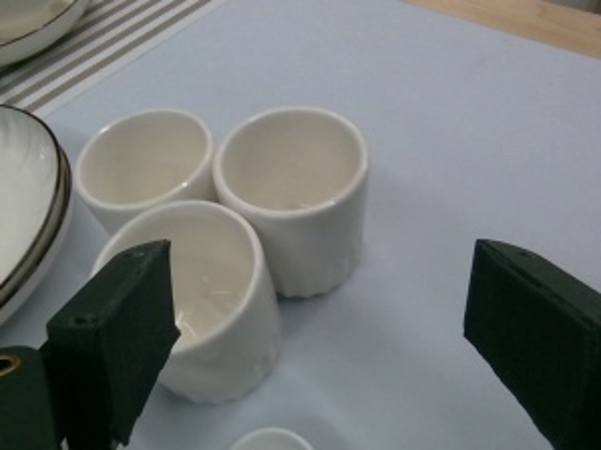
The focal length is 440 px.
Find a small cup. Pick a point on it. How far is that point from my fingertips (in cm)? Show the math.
Where the fingertips would meet: pixel (318, 266), depth ≈ 11.2 cm
Small cup: pixel (292, 155), depth ≈ 20.6 cm
Ahead = object depth − fingertip depth = 20.6 − 11.2 = 9.4 cm
Right of the fingertips ≈ -0.5 cm
Down from the fingertips ≈ -4.7 cm
Straight-line distance = √(ahead² + right² + down²) = √(9.4² + (-0.5)² + (-4.7)²) = 10.5 cm
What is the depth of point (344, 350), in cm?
20.0
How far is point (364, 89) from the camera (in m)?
0.30
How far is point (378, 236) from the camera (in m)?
0.23
